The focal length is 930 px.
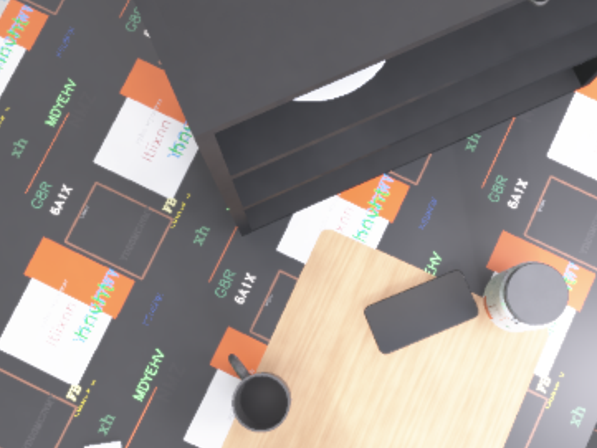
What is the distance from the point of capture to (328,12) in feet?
2.36

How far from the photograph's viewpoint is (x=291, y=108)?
89.5cm

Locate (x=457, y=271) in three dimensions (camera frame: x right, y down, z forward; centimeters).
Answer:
(21.4, 6.5, 124.5)

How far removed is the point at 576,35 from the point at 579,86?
19.2cm

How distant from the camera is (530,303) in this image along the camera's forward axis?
1.12m

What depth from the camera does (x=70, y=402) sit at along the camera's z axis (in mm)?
1231

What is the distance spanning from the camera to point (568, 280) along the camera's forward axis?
49.26 inches

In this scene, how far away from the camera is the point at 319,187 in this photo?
125.6 cm

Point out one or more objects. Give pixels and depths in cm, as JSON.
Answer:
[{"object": "mug", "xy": [258, 399], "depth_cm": 122.6}, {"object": "jar", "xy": [526, 296], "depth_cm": 111.9}]

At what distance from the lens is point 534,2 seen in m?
0.90

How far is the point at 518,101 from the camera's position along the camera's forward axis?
1272 mm

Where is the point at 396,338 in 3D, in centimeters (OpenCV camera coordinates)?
(13.0, 15.2, 123.2)
